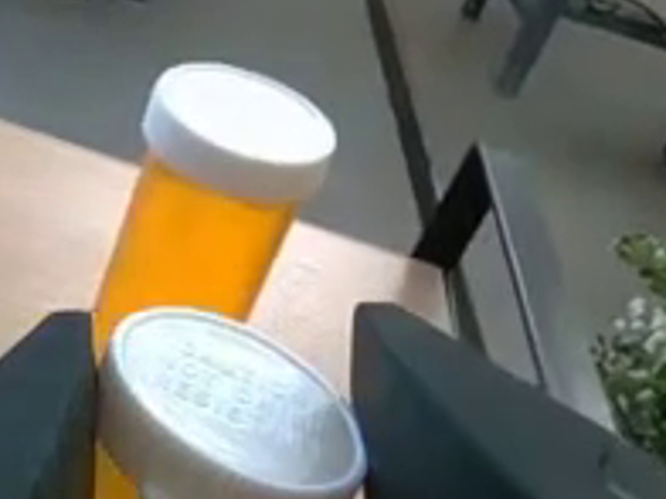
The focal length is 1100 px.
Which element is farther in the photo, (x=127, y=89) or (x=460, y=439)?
(x=127, y=89)

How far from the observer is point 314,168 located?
0.499ft

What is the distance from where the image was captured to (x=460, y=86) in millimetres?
3260

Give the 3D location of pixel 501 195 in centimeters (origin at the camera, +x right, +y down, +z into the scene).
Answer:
(3.4, -1.2, 24.1)

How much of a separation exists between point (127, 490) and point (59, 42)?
254.4 cm

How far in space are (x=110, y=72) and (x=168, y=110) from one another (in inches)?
95.28

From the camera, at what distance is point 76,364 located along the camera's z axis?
8.9cm

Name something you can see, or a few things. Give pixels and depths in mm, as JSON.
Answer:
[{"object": "orange bottle", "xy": [195, 215], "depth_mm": 151}]

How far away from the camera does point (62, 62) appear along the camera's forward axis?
2.423 meters

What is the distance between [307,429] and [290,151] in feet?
0.189

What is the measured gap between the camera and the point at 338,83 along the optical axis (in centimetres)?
295.2

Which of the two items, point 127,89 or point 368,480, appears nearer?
point 368,480

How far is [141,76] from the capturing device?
2.535 meters

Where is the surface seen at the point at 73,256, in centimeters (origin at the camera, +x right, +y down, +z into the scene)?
(-5.1, 0.1, 21.3)

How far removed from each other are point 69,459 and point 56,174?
0.162 metres

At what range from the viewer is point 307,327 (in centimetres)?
23.8

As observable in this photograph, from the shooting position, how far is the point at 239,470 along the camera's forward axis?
0.310 feet
